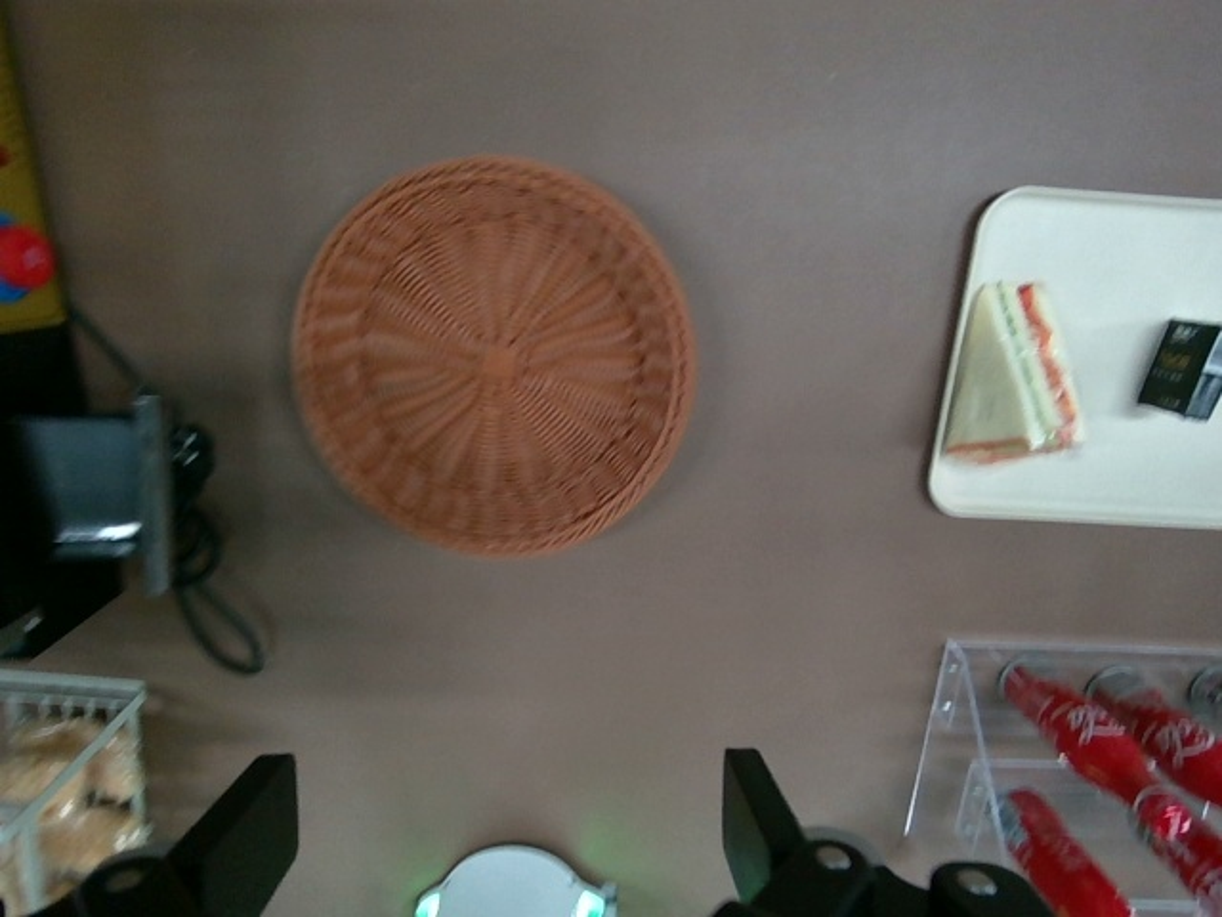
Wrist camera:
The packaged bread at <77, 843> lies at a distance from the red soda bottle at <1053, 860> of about 81.9 cm.
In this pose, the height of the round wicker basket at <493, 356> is 5.1 cm.
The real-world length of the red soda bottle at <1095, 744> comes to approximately 14.5 cm.
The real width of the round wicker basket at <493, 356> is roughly 29.3 cm.
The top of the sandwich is 9.7 cm above the tabletop.
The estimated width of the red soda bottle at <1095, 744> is 5.1 cm.
